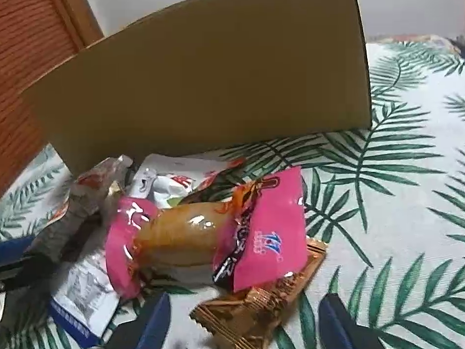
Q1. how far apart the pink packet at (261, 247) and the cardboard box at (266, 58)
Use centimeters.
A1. 13.1 cm or so.

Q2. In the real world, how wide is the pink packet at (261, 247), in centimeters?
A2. 4.0 cm or so.

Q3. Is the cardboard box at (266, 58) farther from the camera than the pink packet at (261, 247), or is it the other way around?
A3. That's the cardboard box.

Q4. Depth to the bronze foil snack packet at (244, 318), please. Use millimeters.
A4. That's 123 mm.

